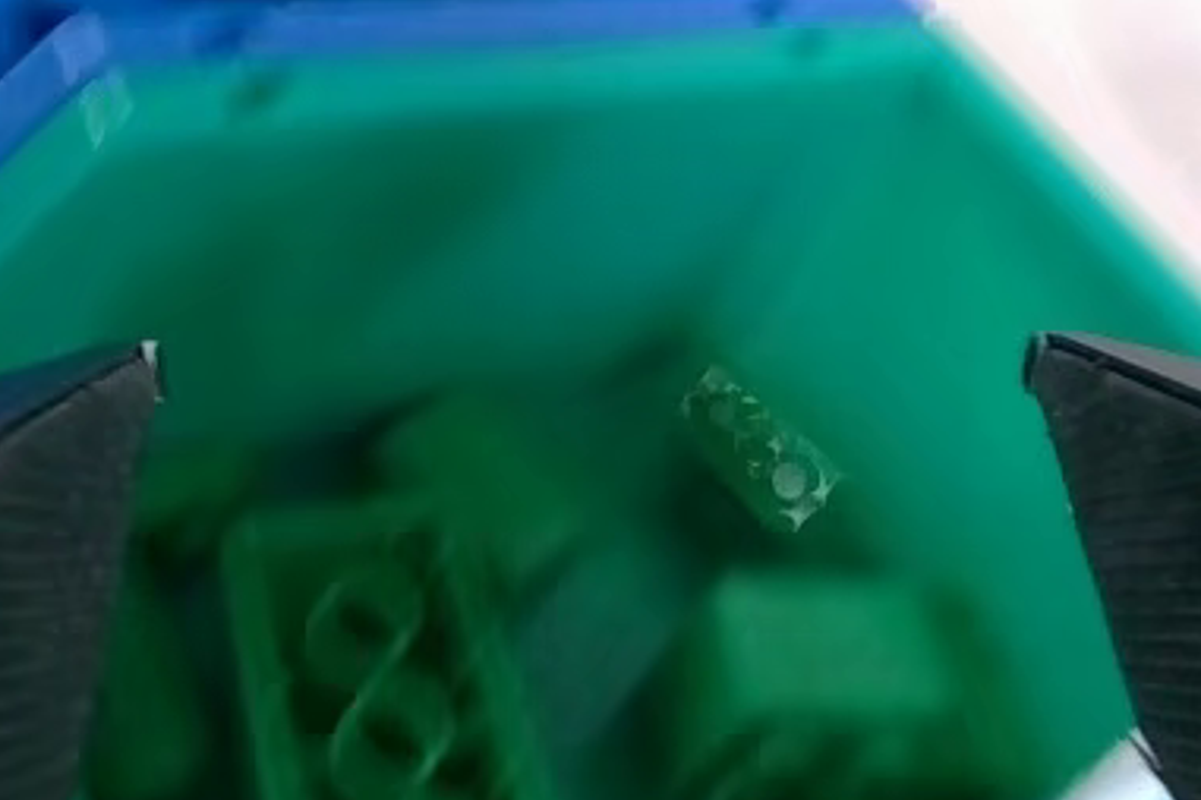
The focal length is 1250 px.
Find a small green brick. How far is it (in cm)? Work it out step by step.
Location: (761, 439)
Endpoints: (685, 394), (821, 512)
Size in pixels = √((821 - 685)² + (512 - 394)²) = 180 px
Actual size ≈ 3.2 cm
Depth = focal length × actual size / size in pixels = 1250 × 3.2 / 180 = 22.2 cm
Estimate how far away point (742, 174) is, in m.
0.199
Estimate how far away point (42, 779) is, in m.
0.074
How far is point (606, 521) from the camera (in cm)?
20.6
